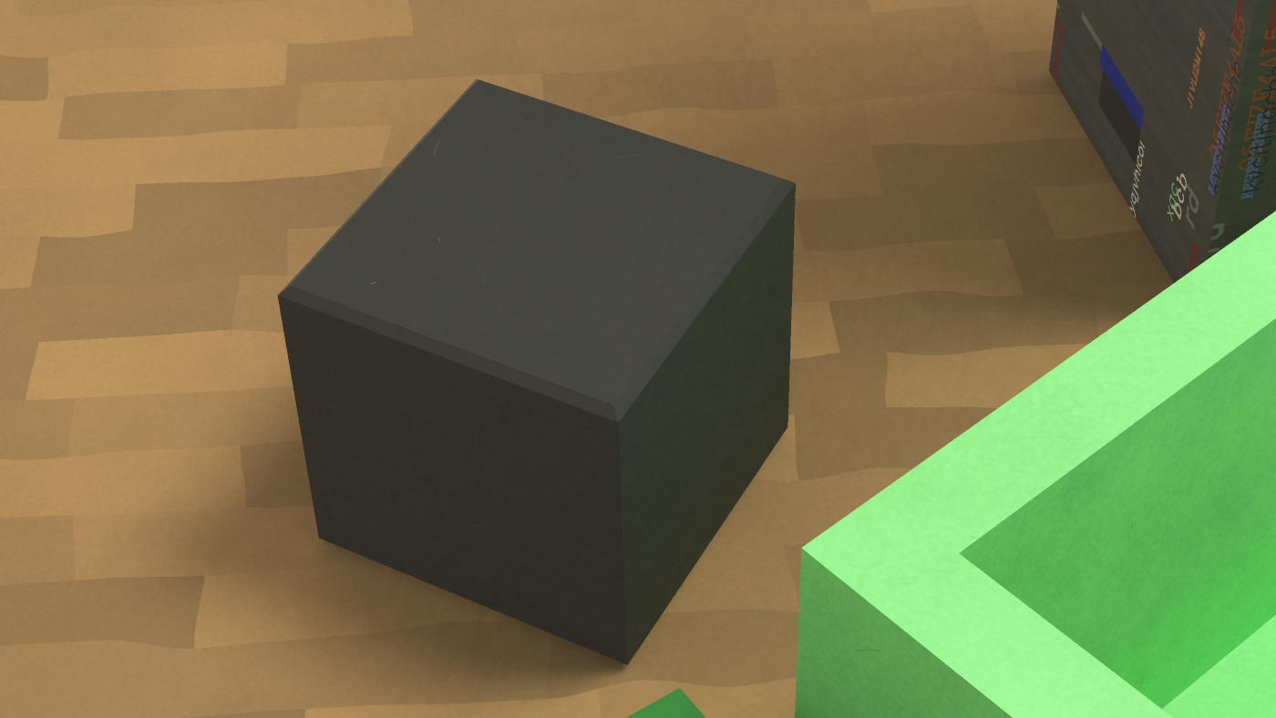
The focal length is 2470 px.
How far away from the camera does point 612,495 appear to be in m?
0.33

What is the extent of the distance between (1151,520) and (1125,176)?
0.429 feet

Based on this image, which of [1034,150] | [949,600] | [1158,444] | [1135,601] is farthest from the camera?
[1034,150]

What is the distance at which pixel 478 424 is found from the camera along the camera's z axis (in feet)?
1.11

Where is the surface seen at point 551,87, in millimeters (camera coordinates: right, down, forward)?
(-16, -50, 456)

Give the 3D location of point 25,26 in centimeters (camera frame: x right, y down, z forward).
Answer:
(-11.8, -6.4, 47.3)

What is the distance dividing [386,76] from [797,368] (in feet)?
0.35

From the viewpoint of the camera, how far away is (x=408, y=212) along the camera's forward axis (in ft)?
1.15

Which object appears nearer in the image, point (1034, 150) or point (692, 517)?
point (692, 517)

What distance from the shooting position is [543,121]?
36.5cm

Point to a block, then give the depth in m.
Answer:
[545,363], 0.329 m

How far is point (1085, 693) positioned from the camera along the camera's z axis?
261mm

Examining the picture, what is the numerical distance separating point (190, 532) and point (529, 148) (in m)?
0.08

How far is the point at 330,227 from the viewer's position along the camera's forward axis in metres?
0.43

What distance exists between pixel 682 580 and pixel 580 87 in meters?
0.12

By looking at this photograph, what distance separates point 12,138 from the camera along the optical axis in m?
0.45

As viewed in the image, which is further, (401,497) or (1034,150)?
(1034,150)

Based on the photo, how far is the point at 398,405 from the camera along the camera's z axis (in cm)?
34.4
